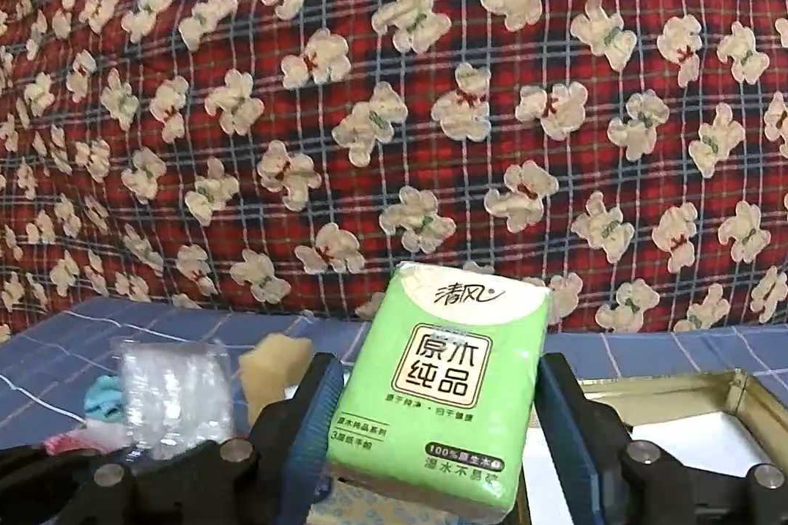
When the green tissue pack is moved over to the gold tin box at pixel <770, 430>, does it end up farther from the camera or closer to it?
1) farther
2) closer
1)
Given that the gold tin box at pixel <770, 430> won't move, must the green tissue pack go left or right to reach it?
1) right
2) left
1)
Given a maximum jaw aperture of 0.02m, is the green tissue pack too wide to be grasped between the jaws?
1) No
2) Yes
2)
